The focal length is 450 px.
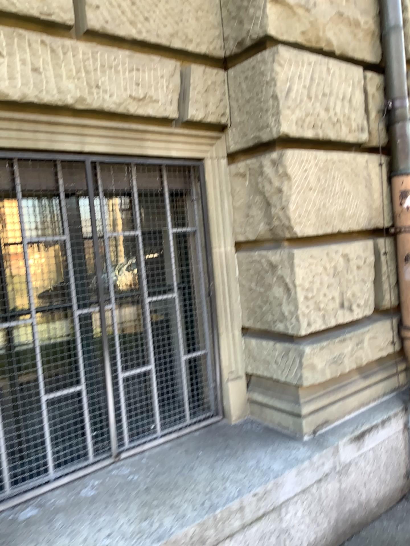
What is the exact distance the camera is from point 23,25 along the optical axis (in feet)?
6.29

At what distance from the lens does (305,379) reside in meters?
2.36

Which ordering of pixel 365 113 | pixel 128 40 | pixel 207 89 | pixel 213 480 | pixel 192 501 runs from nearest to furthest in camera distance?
pixel 192 501
pixel 213 480
pixel 128 40
pixel 207 89
pixel 365 113

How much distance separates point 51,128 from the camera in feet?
6.56

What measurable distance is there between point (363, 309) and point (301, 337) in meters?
0.53

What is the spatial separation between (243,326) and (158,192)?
91 cm

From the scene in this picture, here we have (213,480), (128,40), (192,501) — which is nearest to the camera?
(192,501)

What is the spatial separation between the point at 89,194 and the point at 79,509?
4.66ft

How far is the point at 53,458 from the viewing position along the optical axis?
2.16 m

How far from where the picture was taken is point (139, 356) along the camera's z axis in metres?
2.42

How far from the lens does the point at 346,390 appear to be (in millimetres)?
2600

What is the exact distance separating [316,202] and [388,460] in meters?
1.54

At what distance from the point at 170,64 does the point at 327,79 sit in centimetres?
85

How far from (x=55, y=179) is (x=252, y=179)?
1012mm

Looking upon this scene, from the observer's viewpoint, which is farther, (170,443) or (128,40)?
(170,443)

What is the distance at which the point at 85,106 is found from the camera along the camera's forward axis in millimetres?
2035

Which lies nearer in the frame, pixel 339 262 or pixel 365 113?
pixel 339 262

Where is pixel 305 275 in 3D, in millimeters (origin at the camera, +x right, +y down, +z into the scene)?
(524, 42, 2334)

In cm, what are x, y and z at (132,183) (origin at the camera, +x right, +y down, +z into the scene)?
(-38, -44, 238)

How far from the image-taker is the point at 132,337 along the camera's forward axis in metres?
2.40

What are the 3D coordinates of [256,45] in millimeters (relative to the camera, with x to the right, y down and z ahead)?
(273, -1164, 2361)

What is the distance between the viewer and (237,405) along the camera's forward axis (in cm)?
264

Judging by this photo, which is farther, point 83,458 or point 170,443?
point 170,443
